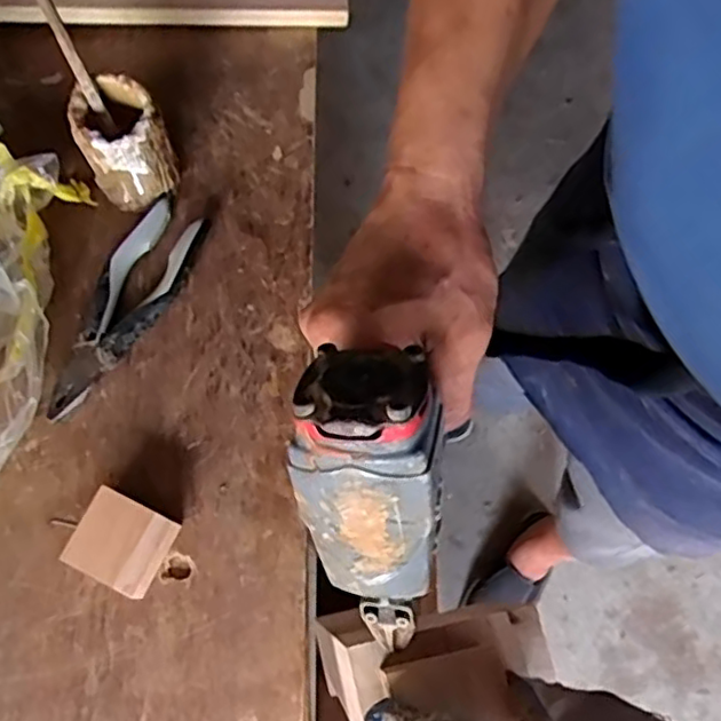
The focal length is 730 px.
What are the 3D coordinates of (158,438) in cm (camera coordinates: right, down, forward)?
(-15.7, 6.1, 55.6)

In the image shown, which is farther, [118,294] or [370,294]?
[118,294]

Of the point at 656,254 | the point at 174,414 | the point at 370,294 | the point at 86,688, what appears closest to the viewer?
the point at 370,294

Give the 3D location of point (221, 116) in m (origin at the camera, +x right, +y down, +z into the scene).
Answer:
(-0.120, -0.208, 0.640)

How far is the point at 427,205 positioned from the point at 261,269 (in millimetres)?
281

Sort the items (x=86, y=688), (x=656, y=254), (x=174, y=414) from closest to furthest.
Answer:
(x=656, y=254), (x=86, y=688), (x=174, y=414)

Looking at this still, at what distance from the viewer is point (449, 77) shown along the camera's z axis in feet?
1.14

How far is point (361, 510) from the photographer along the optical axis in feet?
0.93

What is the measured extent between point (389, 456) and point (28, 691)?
0.38 m

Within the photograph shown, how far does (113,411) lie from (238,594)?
0.565ft

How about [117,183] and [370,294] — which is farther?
[117,183]

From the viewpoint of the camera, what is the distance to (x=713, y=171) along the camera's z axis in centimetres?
30.8

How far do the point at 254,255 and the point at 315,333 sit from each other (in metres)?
0.28

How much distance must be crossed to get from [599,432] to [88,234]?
18.60 inches

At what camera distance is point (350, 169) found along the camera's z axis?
140.6 cm

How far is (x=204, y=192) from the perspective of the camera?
62.4 centimetres

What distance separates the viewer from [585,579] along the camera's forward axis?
1238mm

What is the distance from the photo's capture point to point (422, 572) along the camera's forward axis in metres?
0.31

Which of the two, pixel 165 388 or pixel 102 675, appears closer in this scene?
pixel 102 675

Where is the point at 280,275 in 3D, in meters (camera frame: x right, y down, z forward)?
(-0.066, -0.068, 0.600)

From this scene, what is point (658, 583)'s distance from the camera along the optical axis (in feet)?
4.10

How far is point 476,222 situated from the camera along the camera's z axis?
34.6 centimetres

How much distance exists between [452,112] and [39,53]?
0.46 metres
